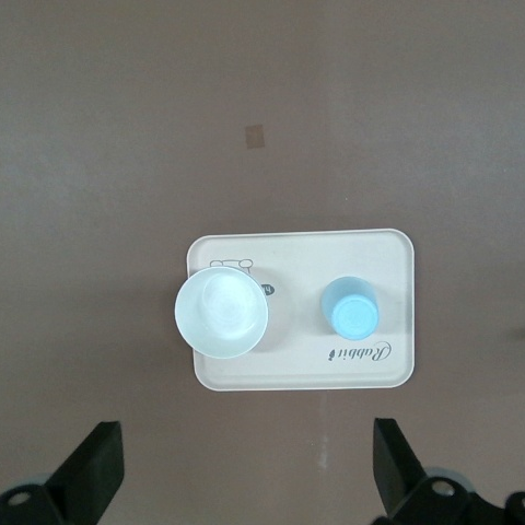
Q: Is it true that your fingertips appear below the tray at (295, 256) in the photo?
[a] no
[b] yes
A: [b] yes
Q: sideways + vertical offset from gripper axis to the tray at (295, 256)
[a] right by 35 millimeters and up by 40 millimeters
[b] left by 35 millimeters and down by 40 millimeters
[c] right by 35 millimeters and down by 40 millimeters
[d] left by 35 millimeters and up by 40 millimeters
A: [a] right by 35 millimeters and up by 40 millimeters
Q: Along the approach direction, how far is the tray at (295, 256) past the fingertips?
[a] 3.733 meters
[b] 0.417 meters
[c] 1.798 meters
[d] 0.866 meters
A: [b] 0.417 meters
